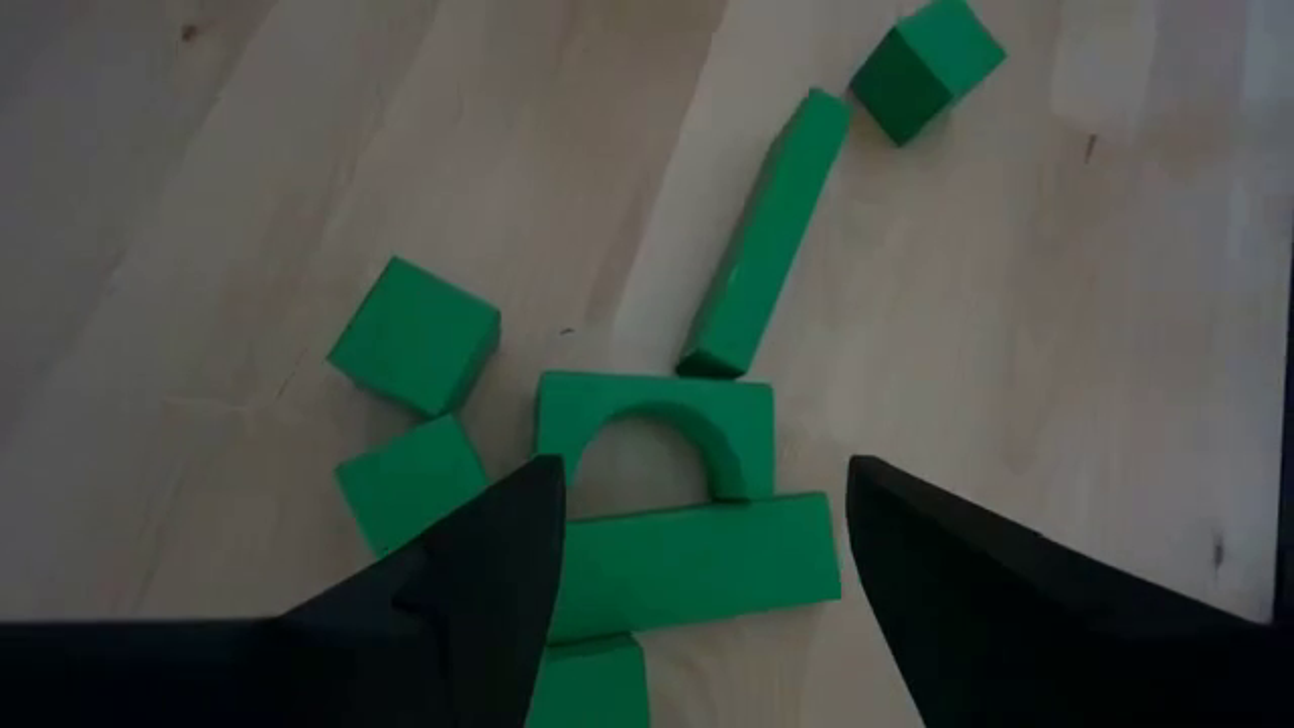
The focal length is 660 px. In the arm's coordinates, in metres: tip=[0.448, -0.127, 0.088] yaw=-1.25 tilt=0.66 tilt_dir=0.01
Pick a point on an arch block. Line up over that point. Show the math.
Arch block: pixel (716, 413)
Spot straight below the gripper: (637, 508)
Error right in the picture ~ 0.018 m
Error up in the picture ~ 0.023 m
Picture right, in the arm's axes = (cos(yaw), sin(yaw)) = (cos(-1.25), sin(-1.25)) = (0.315, -0.949)
Picture up, in the arm's axes = (-sin(yaw), cos(yaw)) = (0.949, 0.315)
Move = error right * picture right + error up * picture up = 0.018 * (0.315, -0.949) + 0.023 * (0.949, 0.315) = (0.027, -0.010) m
Goal = tip + move = (0.448, -0.127) + (0.027, -0.010) = (0.475, -0.137) m
Length of the move = sqrt(0.027**2 + (-0.010)**2) = 0.029 m
Already lined up (within 0.02 m)? 0.029 >= 0.02, so no
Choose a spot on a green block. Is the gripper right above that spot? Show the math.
Green block: pixel (734, 314)
Spot straight below the gripper: (637, 508)
Error right in the picture ~ 0.027 m
Error up in the picture ~ 0.053 m
Picture right, in the arm's axes = (cos(yaw), sin(yaw)) = (cos(-1.25), sin(-1.25)) = (0.315, -0.949)
Picture up, in the arm's axes = (-sin(yaw), cos(yaw)) = (0.949, 0.315)
Move = error right * picture right + error up * picture up = 0.027 * (0.315, -0.949) + 0.053 * (0.949, 0.315) = (0.059, -0.009) m
Goal = tip + move = (0.448, -0.127) + (0.059, -0.009) = (0.507, -0.136) m
Length of the move = sqrt(0.059**2 + (-0.009)**2) = 0.060 m
Lined up (within 0.02 m)? 0.060 >= 0.02, so no
